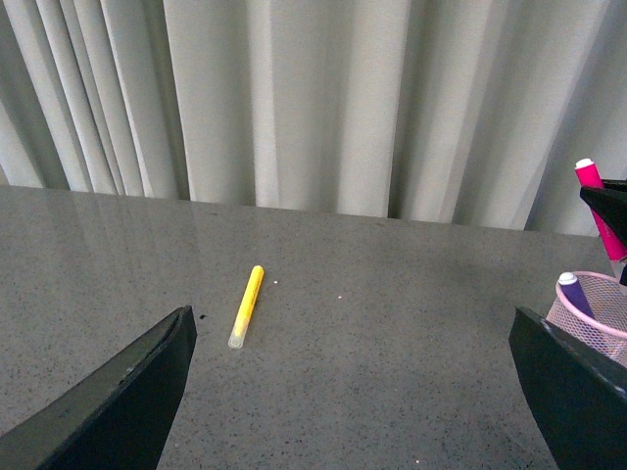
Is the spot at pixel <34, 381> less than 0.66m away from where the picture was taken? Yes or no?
yes
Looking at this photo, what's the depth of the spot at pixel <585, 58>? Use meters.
It's about 0.510m away.
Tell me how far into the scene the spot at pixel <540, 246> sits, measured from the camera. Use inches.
The spot at pixel <540, 246> sits about 24.7in away.
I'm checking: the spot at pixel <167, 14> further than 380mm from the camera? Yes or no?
yes
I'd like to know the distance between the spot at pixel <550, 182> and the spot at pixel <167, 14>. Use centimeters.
I get 64.8cm.
